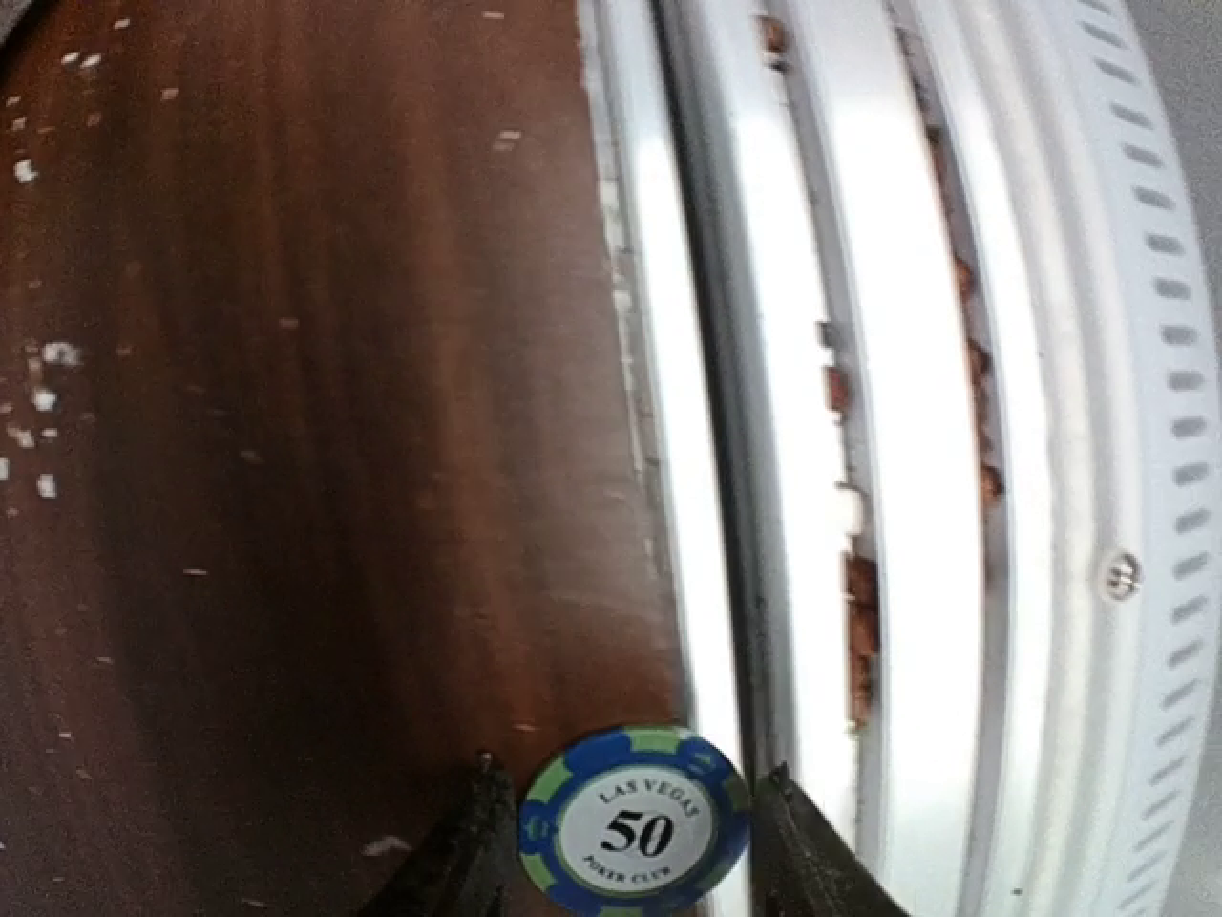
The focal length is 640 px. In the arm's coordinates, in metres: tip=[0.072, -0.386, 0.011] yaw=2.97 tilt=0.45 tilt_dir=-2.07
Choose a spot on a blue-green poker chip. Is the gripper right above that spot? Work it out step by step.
Blue-green poker chip: pixel (634, 822)
Spot straight below the gripper: (635, 806)
Offset right in the picture ~ 0.000 m
Offset up in the picture ~ -0.001 m
Picture right, in the arm's axes = (cos(yaw), sin(yaw)) = (cos(2.97), sin(2.97)) = (-0.985, 0.171)
Picture up, in the arm's axes = (-sin(yaw), cos(yaw)) = (-0.171, -0.985)
Move = offset right * picture right + offset up * picture up = 0.000 * (-0.985, 0.171) + (-0.001) * (-0.171, -0.985) = (0.000, 0.001) m
Goal = tip + move = (0.072, -0.386) + (0.000, 0.001) = (0.072, -0.385) m
Distance to move = sqrt(0.000**2 + 0.001**2) = 0.001 m
Lined up (within 0.02 m)? 0.001 < 0.02, so yes
